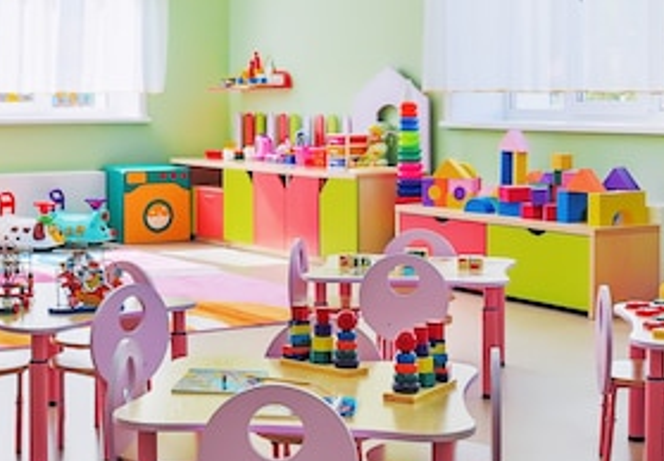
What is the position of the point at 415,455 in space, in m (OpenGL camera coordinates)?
(0.23, -0.62, -4.25)

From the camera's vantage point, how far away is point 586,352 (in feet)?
23.7

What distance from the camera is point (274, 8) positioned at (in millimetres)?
12044

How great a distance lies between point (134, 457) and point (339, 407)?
1.86 feet

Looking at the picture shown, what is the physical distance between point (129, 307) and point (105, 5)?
6.51 m

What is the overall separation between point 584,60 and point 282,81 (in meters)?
3.54

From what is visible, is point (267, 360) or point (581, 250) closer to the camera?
point (267, 360)

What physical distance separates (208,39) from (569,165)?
15.5 ft

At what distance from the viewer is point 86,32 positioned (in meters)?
11.9

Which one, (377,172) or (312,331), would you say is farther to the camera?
(377,172)

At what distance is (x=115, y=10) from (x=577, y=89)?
4.61 metres

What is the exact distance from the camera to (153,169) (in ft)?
39.4

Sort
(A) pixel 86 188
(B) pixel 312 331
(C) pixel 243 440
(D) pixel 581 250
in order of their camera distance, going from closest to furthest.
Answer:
(C) pixel 243 440
(B) pixel 312 331
(D) pixel 581 250
(A) pixel 86 188

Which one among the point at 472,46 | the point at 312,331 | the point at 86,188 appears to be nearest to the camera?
the point at 312,331

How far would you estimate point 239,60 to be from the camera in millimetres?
12640

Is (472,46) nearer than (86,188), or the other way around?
(472,46)

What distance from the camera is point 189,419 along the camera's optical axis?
3799 mm

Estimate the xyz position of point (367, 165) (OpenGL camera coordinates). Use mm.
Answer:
(246, 453, -10405)

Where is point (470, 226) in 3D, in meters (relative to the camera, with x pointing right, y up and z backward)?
(0.82, 0.02, -9.00)

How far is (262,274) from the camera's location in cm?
1005

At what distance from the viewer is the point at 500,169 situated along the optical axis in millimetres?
9299

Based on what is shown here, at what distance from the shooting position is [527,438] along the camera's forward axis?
18.3 ft

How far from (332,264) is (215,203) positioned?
5.35 meters
